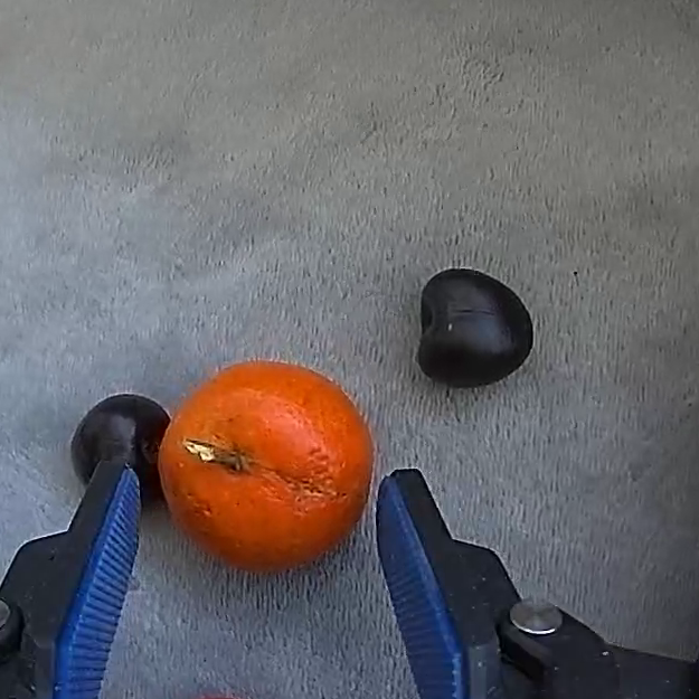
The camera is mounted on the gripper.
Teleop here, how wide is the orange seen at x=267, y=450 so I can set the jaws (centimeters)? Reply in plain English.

In reality, the orange seen at x=267, y=450 is 3.9 centimetres wide.

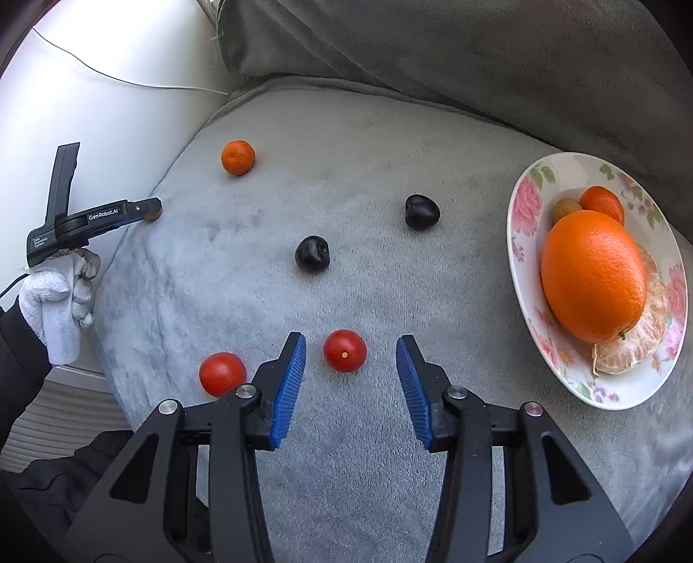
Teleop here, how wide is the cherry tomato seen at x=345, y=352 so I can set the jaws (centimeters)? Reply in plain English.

In reality, the cherry tomato seen at x=345, y=352 is 2.4 centimetres wide.

